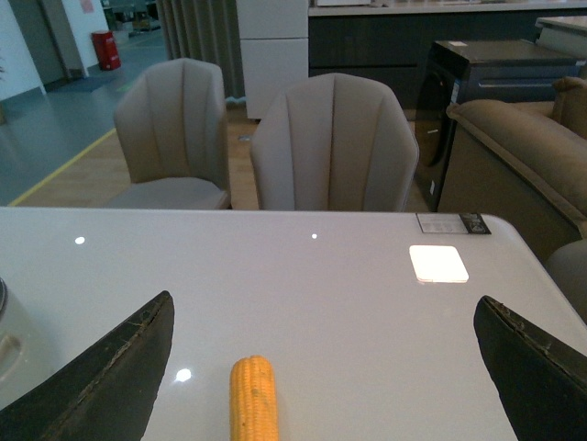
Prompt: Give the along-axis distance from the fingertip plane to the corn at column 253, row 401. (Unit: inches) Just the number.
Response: 6.3

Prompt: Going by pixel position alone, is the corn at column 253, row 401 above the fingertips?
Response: no

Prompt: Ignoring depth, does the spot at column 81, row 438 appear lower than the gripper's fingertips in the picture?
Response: yes

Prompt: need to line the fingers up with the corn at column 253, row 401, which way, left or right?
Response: left

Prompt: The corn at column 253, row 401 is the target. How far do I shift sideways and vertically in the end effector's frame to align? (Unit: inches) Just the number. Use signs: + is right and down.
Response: (-2.0, 11.0)

